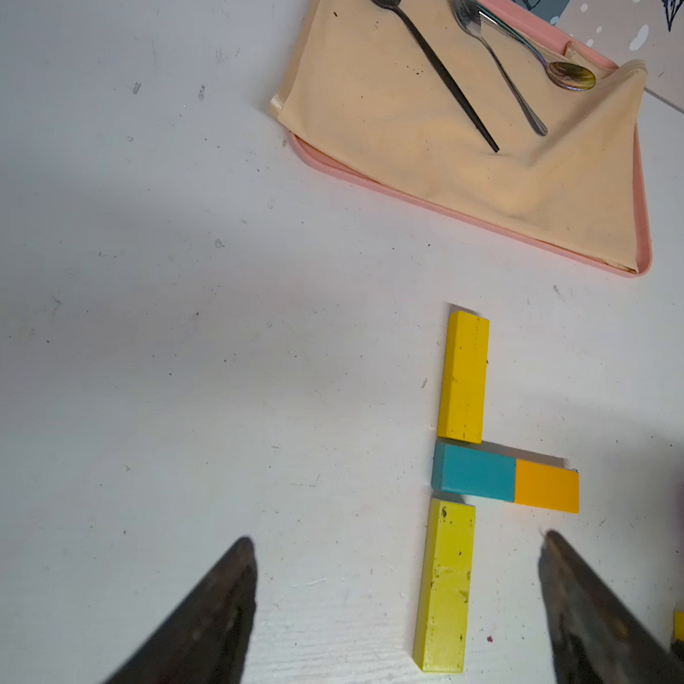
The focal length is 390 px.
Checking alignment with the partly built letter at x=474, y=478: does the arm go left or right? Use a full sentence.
The side of the gripper that the partly built letter at x=474, y=478 is on is the right.
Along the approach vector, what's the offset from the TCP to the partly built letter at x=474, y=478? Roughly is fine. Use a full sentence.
Looking down the gripper's axis, the fingertips are behind the partly built letter at x=474, y=478 by 13 cm.
